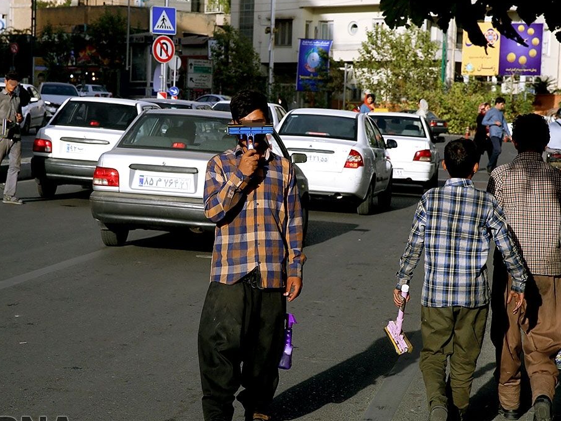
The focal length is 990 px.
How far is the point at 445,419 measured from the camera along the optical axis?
5.02m

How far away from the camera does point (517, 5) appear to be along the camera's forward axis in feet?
15.5

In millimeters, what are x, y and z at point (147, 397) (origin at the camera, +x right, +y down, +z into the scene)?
(-779, 1092, 5817)

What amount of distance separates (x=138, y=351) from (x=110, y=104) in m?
10.4

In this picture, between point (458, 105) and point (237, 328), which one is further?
point (458, 105)

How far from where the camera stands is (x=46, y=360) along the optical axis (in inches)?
256

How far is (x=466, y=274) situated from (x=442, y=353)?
446 mm

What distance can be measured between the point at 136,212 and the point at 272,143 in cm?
221

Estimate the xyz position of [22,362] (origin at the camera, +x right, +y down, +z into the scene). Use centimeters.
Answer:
(-167, 98, 642)

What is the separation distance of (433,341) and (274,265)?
38.0 inches

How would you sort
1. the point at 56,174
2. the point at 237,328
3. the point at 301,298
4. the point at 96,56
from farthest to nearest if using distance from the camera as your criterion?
the point at 96,56 → the point at 56,174 → the point at 301,298 → the point at 237,328

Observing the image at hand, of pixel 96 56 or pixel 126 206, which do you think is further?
pixel 96 56

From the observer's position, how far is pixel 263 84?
6358cm

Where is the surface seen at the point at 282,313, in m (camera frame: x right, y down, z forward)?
(0.01, 0.52, 5.06)

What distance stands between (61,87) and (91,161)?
29.4 m

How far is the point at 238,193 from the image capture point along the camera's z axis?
4.83 meters

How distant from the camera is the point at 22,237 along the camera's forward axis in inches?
464

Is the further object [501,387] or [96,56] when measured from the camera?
[96,56]

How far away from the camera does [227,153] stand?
16.6 ft

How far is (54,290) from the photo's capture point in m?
8.82

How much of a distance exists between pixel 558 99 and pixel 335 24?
20.0 metres

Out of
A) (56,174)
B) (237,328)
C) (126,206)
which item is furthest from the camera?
(56,174)

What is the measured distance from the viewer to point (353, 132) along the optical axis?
16.1 meters
